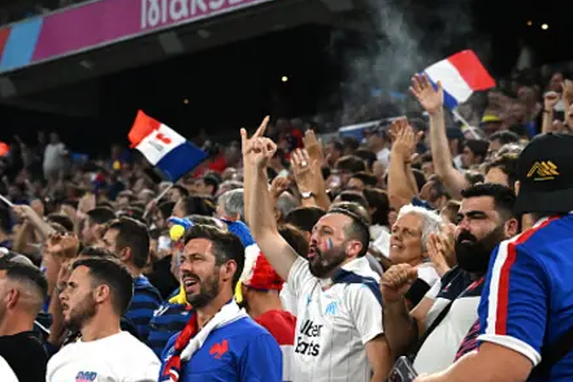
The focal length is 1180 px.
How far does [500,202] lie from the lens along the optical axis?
13.8ft

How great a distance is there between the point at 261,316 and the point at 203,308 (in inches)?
27.4

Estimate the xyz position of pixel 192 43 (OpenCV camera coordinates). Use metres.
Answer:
(-1.52, -2.39, 19.08)

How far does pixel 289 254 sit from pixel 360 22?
12912 millimetres

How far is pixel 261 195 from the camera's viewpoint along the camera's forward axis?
5230 millimetres

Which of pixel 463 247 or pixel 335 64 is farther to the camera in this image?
pixel 335 64

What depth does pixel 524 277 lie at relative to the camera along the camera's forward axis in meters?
2.92

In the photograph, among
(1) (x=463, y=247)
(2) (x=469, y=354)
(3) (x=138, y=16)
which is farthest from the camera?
(3) (x=138, y=16)

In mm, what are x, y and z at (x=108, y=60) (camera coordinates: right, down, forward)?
(-3166, -2324, 20893)

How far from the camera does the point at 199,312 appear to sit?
4485mm

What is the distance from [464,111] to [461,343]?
28.7 feet

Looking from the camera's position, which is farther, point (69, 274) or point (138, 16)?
point (138, 16)

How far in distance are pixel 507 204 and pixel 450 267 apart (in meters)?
0.73

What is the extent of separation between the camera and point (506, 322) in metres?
2.87

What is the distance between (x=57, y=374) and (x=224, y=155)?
11195 mm

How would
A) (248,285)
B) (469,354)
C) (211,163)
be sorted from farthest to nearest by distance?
(211,163) > (248,285) > (469,354)

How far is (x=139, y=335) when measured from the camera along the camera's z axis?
222 inches

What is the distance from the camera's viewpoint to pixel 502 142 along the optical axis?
26.2 ft

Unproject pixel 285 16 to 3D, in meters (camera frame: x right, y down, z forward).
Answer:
(-0.02, -2.61, 17.63)

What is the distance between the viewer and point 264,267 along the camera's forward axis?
17.5 feet

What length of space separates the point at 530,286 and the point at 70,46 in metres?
18.8

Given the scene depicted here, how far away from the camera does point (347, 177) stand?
8283 millimetres

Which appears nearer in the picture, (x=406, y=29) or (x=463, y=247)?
(x=463, y=247)
